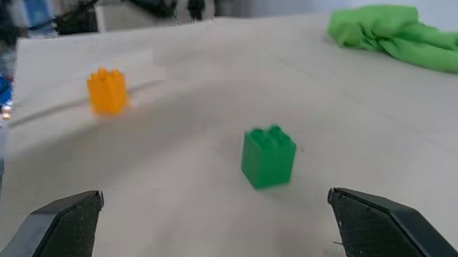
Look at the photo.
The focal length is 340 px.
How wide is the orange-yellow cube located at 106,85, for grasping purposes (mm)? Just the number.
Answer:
39
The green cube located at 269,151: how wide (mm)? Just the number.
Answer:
41
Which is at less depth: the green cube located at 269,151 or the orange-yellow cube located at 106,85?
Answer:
green cube
